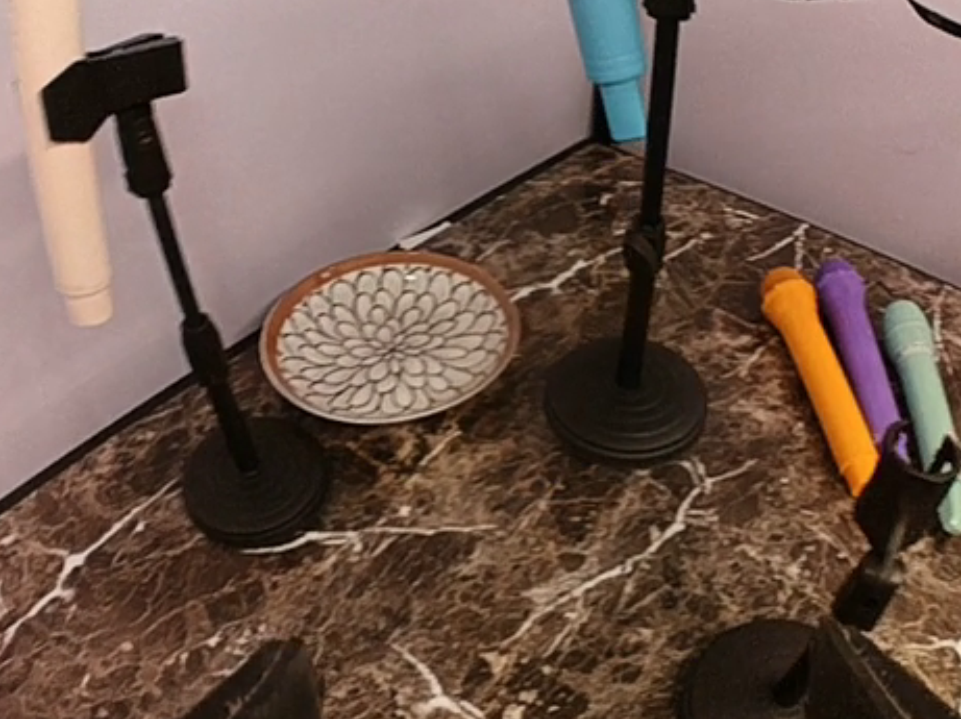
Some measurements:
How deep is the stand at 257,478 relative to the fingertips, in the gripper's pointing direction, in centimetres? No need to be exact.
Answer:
30 centimetres.
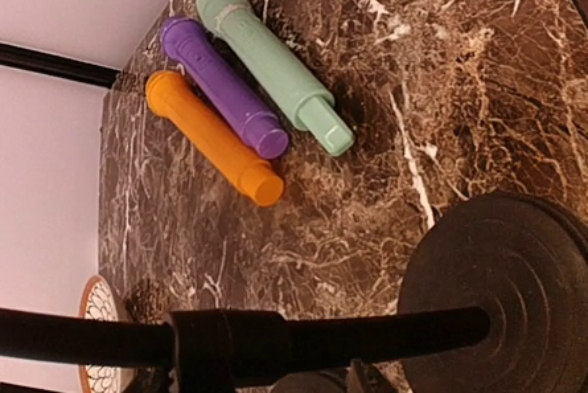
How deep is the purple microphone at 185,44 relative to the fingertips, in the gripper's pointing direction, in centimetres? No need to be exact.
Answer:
37 centimetres.
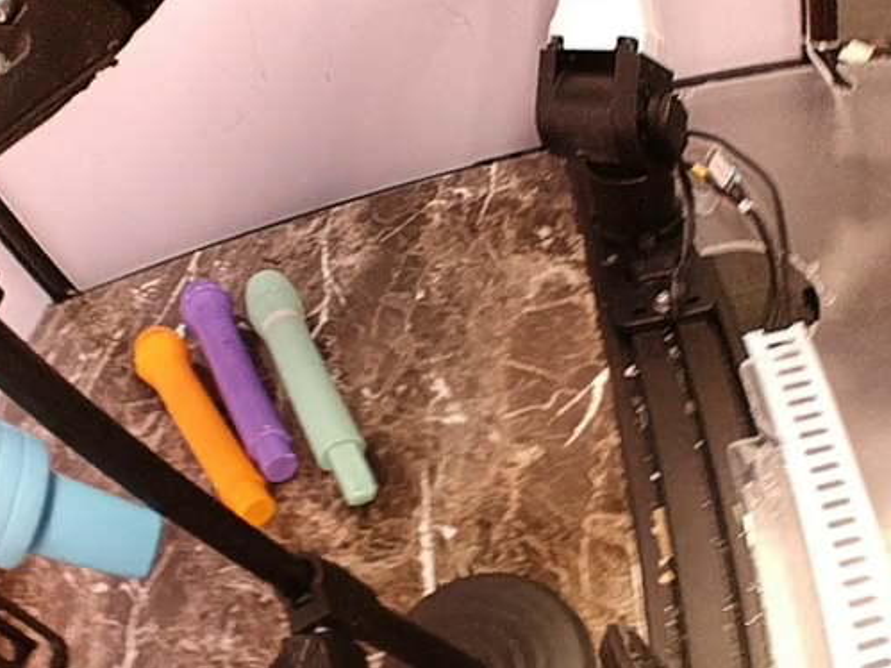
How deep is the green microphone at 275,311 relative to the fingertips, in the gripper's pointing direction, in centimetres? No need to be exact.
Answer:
36 centimetres.
